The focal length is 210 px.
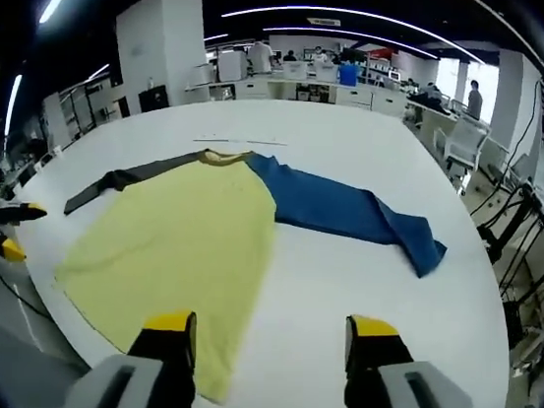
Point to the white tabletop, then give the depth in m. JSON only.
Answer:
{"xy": [333, 292], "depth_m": 0.206}

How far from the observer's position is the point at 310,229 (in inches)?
11.23

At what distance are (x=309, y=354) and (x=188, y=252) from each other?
0.623 feet

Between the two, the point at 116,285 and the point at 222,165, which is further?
the point at 222,165

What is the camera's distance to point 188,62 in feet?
7.762

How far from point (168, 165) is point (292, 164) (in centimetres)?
29.8

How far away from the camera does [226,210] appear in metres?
0.312

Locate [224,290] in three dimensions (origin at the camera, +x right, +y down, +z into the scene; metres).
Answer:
(-0.051, 0.094, 0.208)

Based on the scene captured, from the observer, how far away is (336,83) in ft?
6.492

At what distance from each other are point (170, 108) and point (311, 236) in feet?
4.197

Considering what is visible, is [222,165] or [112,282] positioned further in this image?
[222,165]

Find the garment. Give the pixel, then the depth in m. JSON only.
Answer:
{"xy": [181, 253], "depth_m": 0.248}

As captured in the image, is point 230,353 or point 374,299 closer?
point 230,353

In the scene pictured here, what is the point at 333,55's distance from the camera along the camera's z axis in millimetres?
4780

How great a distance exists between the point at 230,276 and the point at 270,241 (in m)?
0.068

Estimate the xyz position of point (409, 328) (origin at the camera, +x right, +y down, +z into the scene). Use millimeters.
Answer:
(152, 131, 158)

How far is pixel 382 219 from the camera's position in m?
0.293

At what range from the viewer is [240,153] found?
47.5cm

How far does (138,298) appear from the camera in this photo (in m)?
0.193
